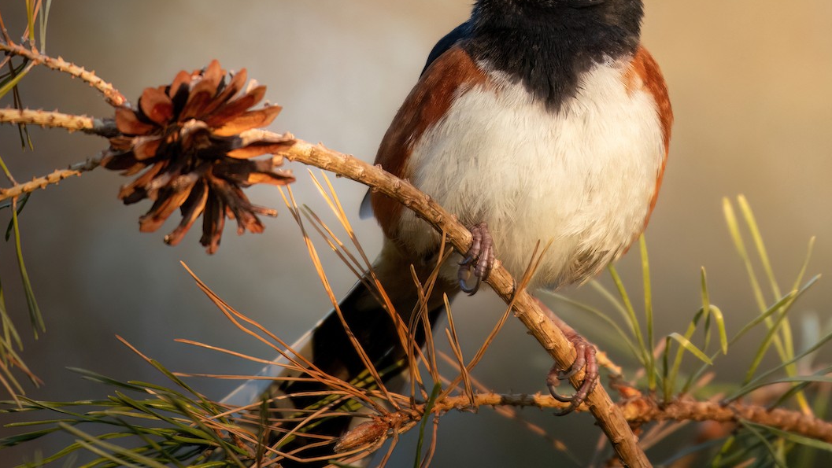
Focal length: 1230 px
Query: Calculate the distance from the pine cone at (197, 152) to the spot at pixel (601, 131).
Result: Around 15.4cm.
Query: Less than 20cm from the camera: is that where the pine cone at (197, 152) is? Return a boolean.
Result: False
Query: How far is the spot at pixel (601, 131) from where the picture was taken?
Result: Around 36.4cm.
